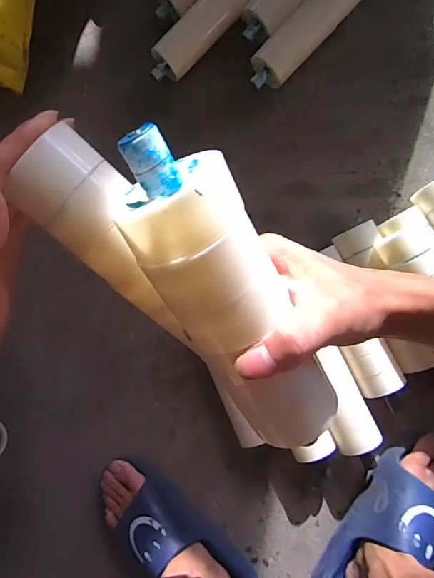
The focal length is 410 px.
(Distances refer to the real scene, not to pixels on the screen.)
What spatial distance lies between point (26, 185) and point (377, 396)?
518 millimetres

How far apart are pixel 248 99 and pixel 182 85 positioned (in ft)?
0.357

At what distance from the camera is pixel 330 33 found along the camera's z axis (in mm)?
623

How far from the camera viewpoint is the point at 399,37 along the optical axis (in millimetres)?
631

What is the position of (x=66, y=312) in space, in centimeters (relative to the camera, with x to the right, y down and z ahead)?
(-25.5, 3.9, 67.2)

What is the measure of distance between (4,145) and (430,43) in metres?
0.663

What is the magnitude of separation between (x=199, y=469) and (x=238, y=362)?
0.499m

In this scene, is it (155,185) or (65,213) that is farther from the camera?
(65,213)

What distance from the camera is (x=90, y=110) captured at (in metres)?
0.660

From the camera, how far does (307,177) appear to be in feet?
2.138

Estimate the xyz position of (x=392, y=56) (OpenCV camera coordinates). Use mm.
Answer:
(263, -351, 630)

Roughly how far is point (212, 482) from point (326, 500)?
171 mm

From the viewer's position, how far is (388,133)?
0.633 m

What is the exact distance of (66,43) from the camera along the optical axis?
0.677 m

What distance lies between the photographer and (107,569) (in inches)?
25.35

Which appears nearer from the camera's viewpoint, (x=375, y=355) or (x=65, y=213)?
(x=65, y=213)

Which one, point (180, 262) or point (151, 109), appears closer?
point (180, 262)

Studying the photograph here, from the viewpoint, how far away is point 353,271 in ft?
0.836

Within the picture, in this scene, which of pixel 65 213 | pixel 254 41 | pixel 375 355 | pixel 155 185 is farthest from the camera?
pixel 254 41

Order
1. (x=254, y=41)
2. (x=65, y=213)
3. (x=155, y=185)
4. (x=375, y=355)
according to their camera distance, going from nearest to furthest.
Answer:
(x=155, y=185) < (x=65, y=213) < (x=375, y=355) < (x=254, y=41)

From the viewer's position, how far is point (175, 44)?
0.616 metres

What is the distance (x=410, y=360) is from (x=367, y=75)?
42.9 centimetres

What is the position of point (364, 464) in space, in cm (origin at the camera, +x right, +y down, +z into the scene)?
(20.6, 24.7, 59.9)
